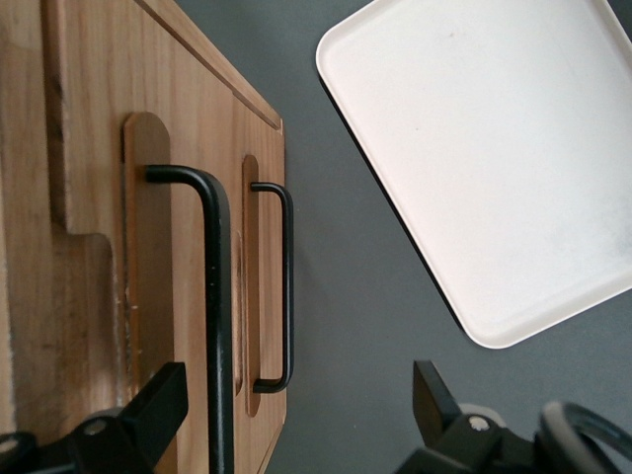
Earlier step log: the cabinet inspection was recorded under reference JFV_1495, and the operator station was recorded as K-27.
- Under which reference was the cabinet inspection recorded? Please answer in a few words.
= Reference JFV_1495
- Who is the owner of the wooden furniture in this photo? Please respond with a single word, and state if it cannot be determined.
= Unknown
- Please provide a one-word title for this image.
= Workspace
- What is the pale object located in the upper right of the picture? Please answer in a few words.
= A white rectangular tray
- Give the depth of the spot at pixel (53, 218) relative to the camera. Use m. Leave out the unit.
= 0.114
